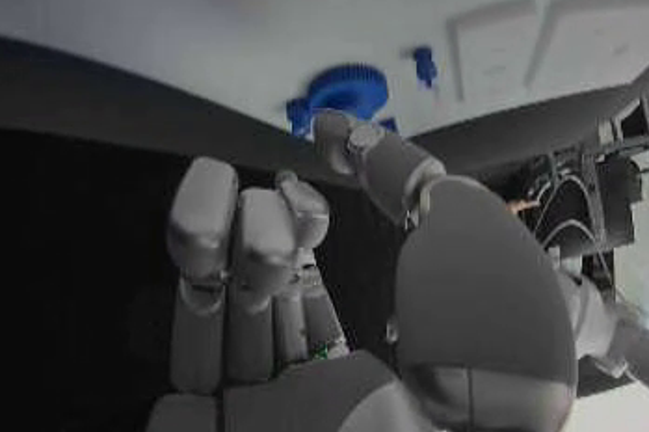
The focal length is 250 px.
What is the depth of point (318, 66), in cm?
15.2
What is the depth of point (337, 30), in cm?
12.4
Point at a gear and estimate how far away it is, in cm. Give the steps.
Pixel: (343, 99)
Edges: (307, 91), (387, 91)
Size in pixels = 387 − 307 = 80 px
True size ≈ 5.6 cm
Distance = focal length × true size / size in pixels = 250 × 5.6 / 80 = 17.5 cm
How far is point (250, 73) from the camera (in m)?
0.143
